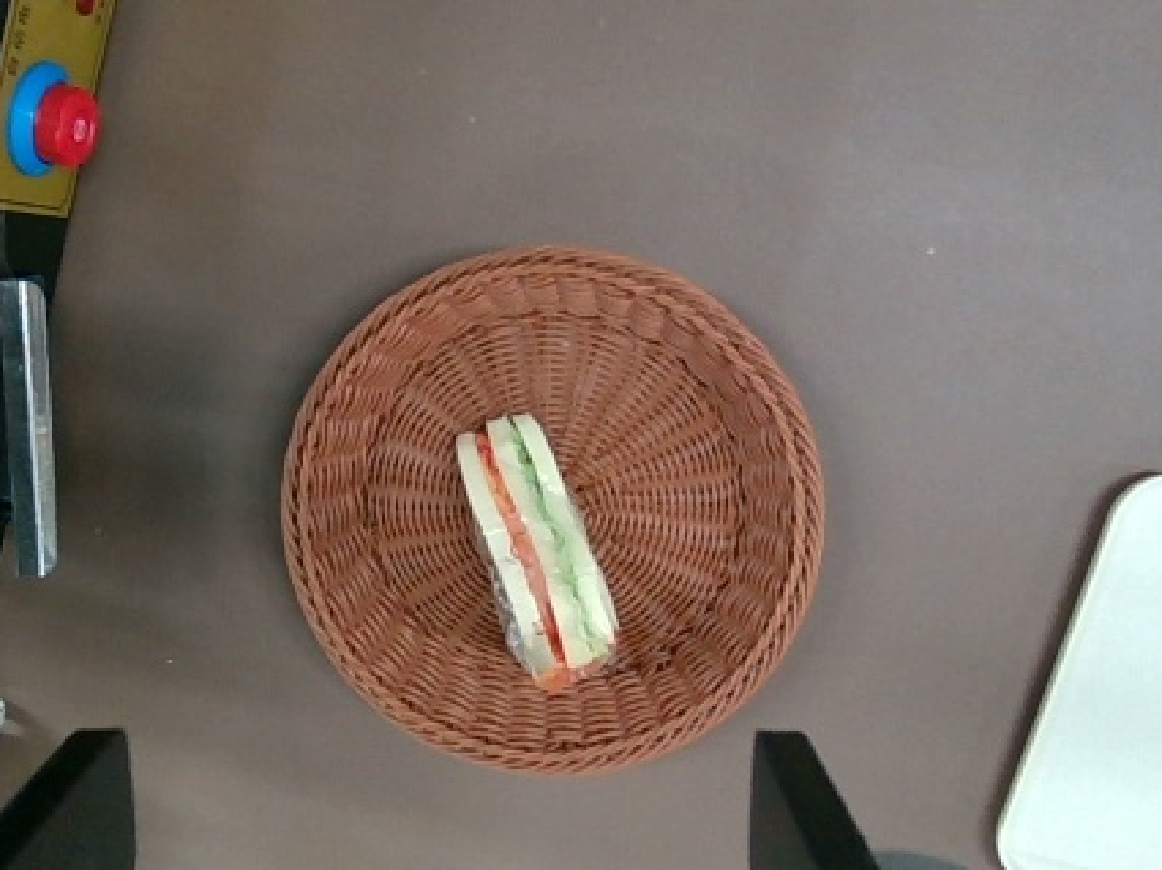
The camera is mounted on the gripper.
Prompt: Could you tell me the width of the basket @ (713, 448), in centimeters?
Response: 29.6 centimeters.

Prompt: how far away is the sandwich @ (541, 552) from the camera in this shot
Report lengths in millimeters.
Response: 542 millimeters.

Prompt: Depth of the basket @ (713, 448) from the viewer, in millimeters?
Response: 598 millimeters.

